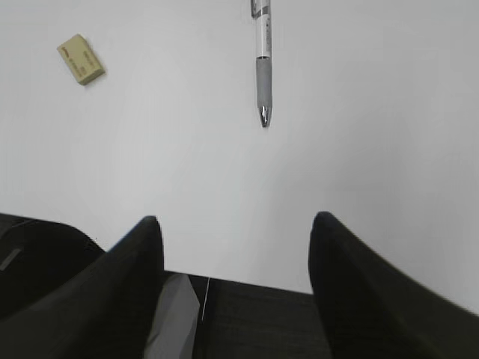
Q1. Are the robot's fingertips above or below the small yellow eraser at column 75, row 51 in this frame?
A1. The robot's fingertips appear below the small yellow eraser at column 75, row 51 in the frame.

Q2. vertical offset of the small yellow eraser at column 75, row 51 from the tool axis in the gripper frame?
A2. Move 3.5 centimetres up.

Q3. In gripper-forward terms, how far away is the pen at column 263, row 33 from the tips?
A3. 21.1 centimetres ahead.

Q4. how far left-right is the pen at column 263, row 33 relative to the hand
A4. Approximately 2.5 centimetres to the right.

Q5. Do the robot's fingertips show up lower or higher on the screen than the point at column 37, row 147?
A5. In the image, the robot's fingertips appear lower than the point at column 37, row 147.

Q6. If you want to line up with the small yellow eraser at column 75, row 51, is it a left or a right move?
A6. I'd say left.

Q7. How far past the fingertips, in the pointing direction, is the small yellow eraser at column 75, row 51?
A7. Estimated 20.2 centimetres.

